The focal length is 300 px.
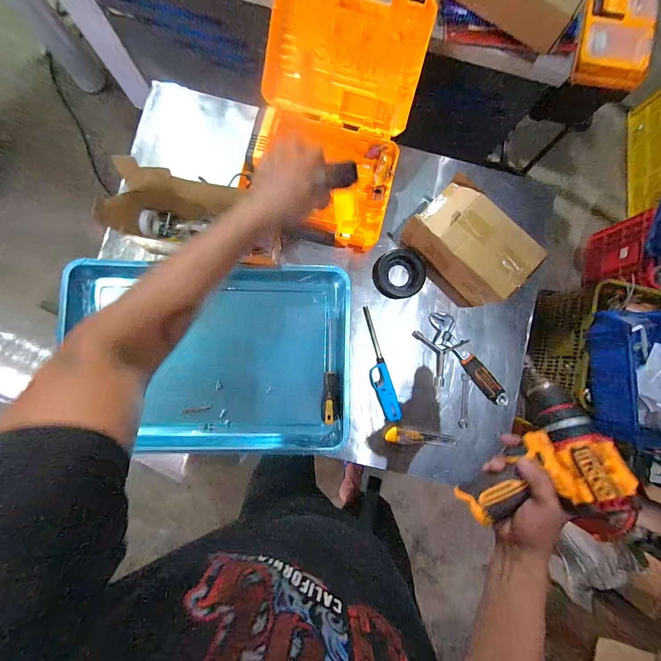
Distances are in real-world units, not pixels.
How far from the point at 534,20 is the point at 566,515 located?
85.0 centimetres

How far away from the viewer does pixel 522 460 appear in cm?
37.6

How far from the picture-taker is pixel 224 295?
66.2cm

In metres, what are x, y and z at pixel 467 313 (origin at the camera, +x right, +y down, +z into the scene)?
(0.316, -0.039, 0.698)

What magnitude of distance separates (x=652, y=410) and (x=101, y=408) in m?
1.566

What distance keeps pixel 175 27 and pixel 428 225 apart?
824 mm

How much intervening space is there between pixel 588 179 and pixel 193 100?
190.9 cm

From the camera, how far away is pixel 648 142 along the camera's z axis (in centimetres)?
148.9

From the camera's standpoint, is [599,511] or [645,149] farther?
[645,149]

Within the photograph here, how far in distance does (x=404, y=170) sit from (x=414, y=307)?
0.340m

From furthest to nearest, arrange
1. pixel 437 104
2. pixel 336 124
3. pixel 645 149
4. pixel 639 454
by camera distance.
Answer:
pixel 645 149 → pixel 639 454 → pixel 437 104 → pixel 336 124

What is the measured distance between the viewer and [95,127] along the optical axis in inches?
55.55

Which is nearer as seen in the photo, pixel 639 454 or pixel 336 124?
pixel 336 124

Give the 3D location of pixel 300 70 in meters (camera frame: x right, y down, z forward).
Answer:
(-0.065, -0.565, 0.657)

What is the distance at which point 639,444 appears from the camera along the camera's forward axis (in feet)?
3.876

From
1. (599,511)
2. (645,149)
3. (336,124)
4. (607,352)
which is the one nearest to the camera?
(599,511)

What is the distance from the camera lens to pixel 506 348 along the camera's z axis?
696 millimetres

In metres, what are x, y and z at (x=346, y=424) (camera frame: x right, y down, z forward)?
(0.034, 0.200, 0.641)

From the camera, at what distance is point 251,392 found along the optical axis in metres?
0.672

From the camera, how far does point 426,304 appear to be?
0.695 m

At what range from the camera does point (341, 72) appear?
65.7 cm

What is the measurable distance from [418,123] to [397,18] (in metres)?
0.197

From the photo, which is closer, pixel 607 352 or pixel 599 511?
pixel 599 511
